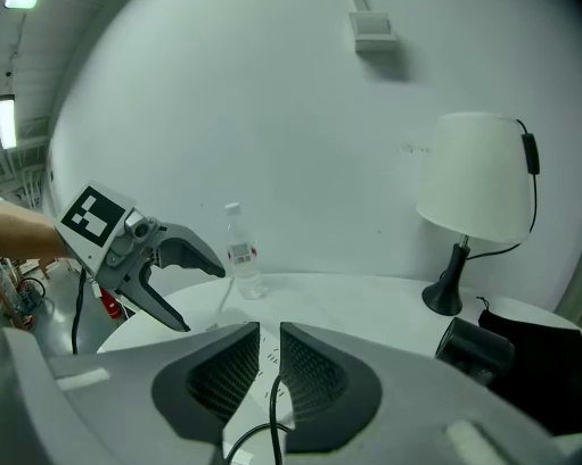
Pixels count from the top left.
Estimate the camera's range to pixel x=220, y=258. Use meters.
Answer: 0.540 m
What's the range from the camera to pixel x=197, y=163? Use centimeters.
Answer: 43.9 cm
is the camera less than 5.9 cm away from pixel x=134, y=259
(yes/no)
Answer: no
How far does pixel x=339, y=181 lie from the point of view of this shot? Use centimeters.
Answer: 37.5 cm
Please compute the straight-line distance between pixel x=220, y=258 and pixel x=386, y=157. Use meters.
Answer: 0.545 m
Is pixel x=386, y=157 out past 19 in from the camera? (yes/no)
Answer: no
